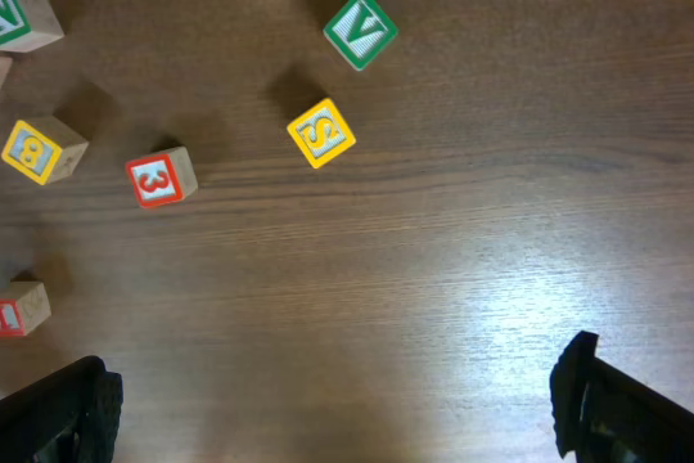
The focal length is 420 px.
**Does aligning the hand with the green-faced cube near (17, 23) involve moving right? Yes or no?**
No.

**Looking through the gripper camera, what's the vertical distance between the gripper's aim line and the green-faced cube near (17, 23) (centimetres)? Positive means up.**
8.1

**Along the gripper's forward direction, how far do the fingertips have left to the green-faced cube near (17, 23) (centimetres)?**
18.5

**Along the approach axis, how far is the yellow-faced cube near (320, 130) ahead of the jaws (centimetres)?**
17.5

**Could you tell me the side and height adjustment to line the gripper up with the yellow-faced cube near (320, 130) (centimetres)? Use signs: + is right and up.**
0.2, 2.3

